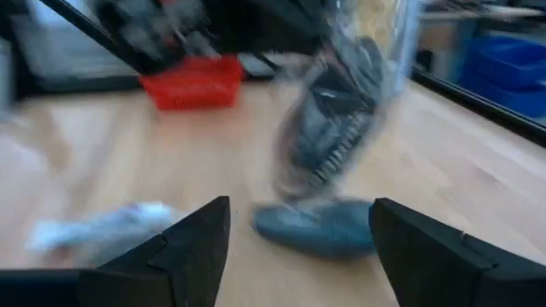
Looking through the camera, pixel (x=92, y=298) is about 3.7 centimetres away.
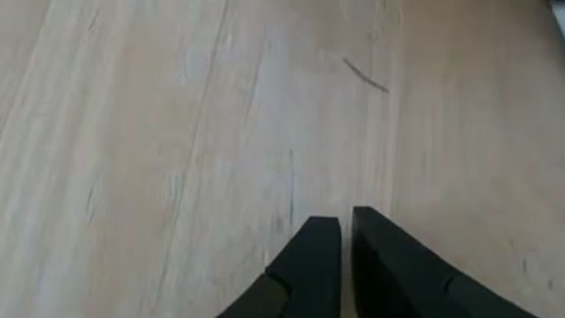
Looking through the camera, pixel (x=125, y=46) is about 12.6 centimetres away.
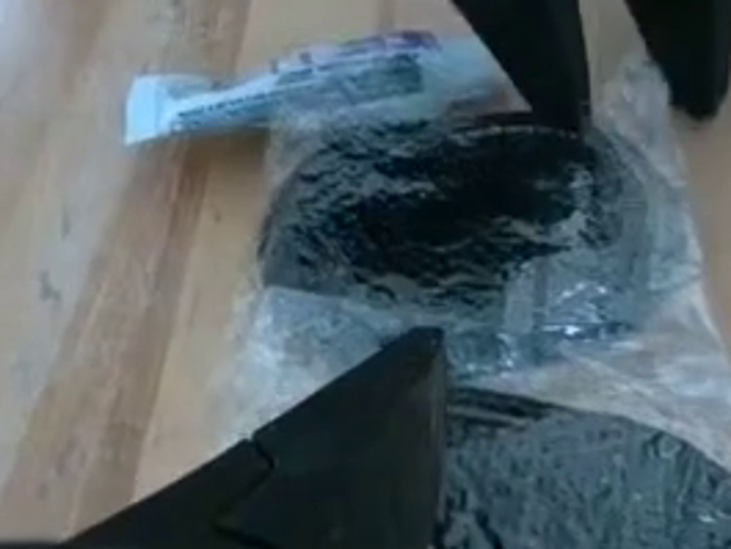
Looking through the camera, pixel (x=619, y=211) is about 20.3 centimetres away.
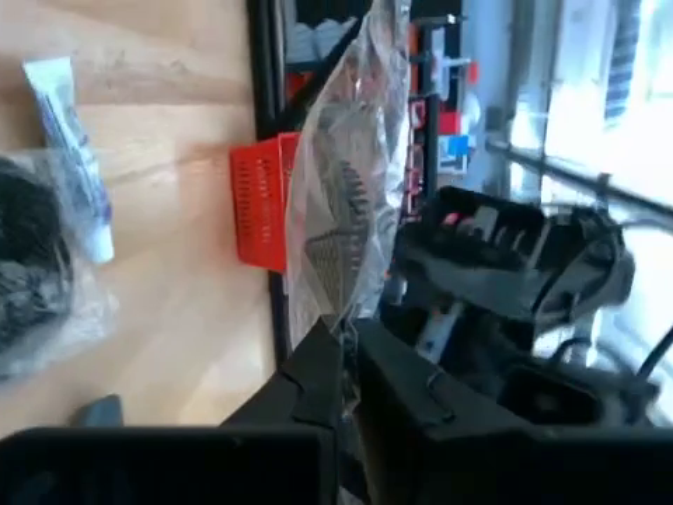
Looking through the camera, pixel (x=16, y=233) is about 18.0 centimetres away.
